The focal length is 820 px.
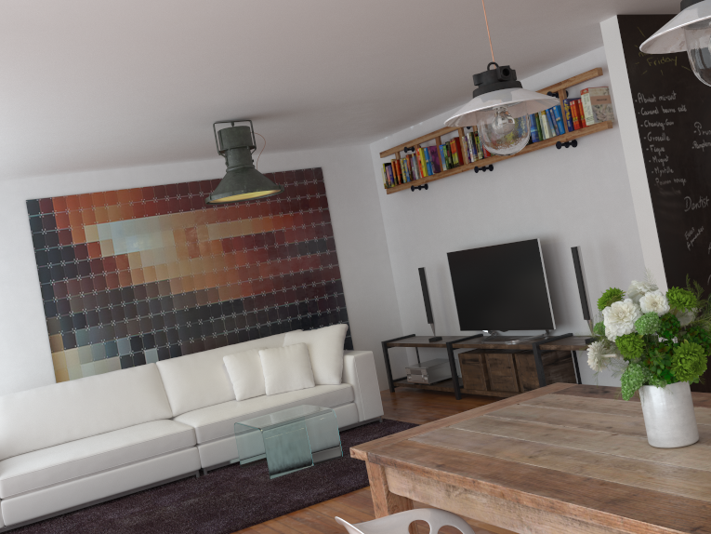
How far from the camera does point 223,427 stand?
20.0 ft

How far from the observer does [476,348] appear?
7.46 metres

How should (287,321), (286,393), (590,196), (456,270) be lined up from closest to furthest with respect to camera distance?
(590,196) → (286,393) → (456,270) → (287,321)

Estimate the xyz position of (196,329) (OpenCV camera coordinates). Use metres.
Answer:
(-1.43, 0.56, 7.52)

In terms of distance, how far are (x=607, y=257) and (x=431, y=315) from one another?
2.10 m

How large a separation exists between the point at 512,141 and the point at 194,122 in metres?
3.70

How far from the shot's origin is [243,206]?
7819 millimetres

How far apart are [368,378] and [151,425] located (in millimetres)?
1711

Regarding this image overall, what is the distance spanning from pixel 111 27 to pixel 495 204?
13.4 feet

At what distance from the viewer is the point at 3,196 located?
22.5 ft

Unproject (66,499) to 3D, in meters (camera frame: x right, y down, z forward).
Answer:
(-1.90, 1.53, 5.57)

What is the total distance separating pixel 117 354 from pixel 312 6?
443 cm

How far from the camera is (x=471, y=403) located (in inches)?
273

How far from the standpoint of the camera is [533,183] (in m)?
6.43

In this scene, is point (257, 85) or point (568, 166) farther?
point (568, 166)

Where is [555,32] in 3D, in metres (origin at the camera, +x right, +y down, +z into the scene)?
(1.22, -1.43, 4.93)

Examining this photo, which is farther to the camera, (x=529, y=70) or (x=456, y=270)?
(x=456, y=270)

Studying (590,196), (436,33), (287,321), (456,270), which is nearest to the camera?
(436,33)

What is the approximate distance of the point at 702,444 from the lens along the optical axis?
2.14m

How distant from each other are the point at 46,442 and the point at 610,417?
15.3 feet

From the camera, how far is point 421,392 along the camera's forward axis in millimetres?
7894

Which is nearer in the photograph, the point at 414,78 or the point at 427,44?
the point at 427,44

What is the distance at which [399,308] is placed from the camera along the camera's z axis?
8.54 metres
